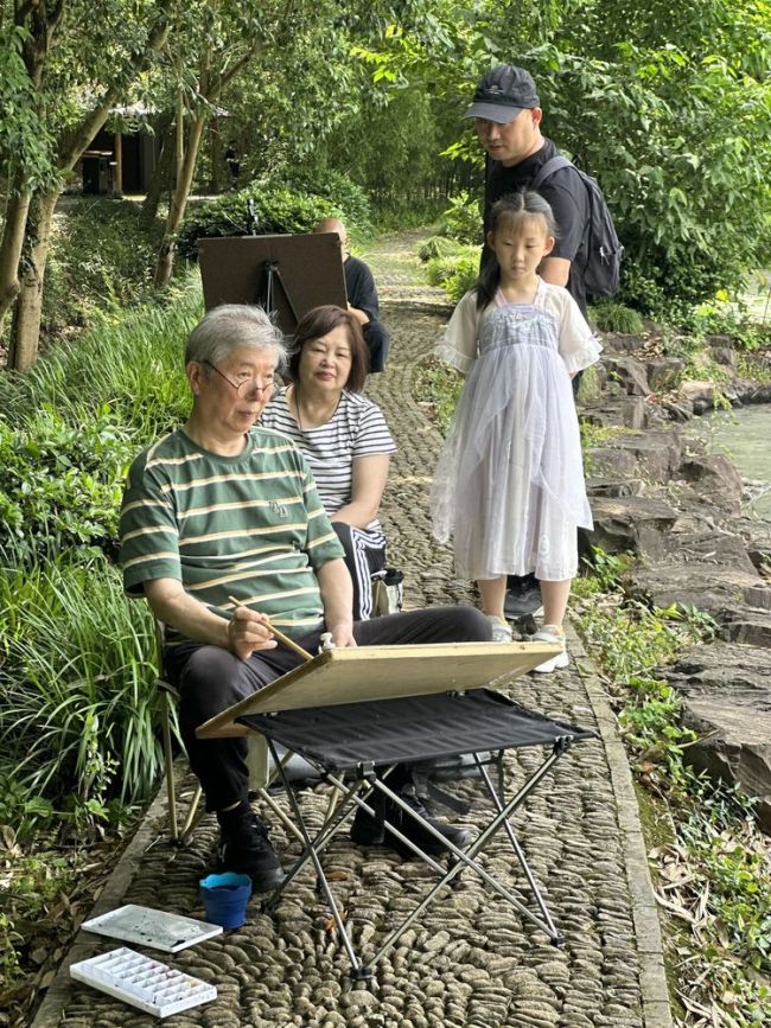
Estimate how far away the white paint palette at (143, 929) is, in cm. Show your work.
Edges: (81, 924), (222, 932)
Real size ≈ 32.2 cm
Apparent size = √((222 − 81)² + (932 − 924)²) = 141 px
Focal length ≈ 1430 px
Depth = focal length × real size / apparent size = 1430 × 32.2 / 141 = 326.6 cm
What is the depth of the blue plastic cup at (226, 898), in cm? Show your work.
Edges: (226, 872), (226, 931)
Real size ≈ 13.7 cm
Apparent size = 931 − 872 = 59 px
Depth = focal length × real size / apparent size = 1430 × 13.7 / 59 = 332.1 cm
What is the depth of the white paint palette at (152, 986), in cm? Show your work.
Edges: (70, 966), (216, 997)
Real size ≈ 31.9 cm
Apparent size = √((216 − 70)² + (997 − 966)²) = 149 px
Depth = focal length × real size / apparent size = 1430 × 31.9 / 149 = 306.2 cm
